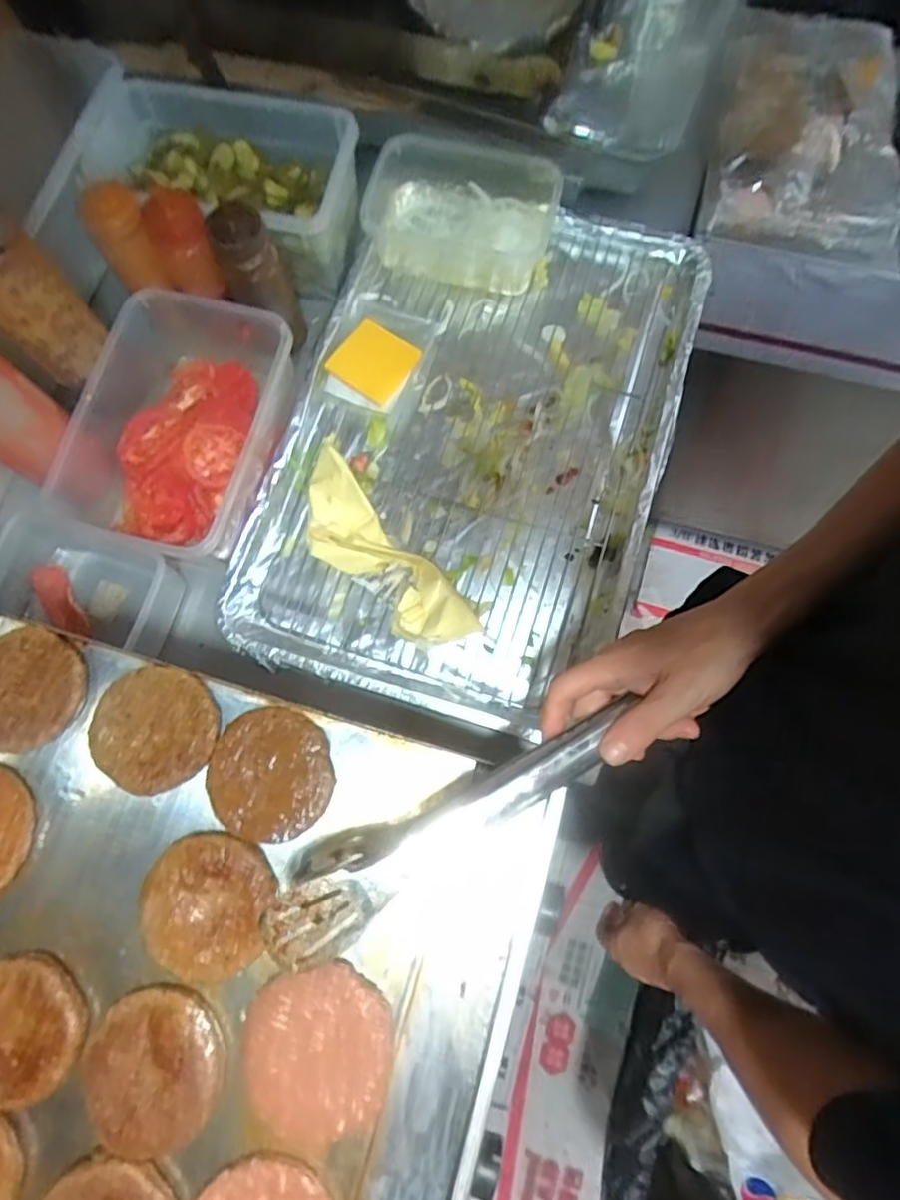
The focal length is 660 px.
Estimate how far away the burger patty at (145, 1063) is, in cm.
44.5
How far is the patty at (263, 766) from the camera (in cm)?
49.2
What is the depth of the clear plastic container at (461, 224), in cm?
75.7
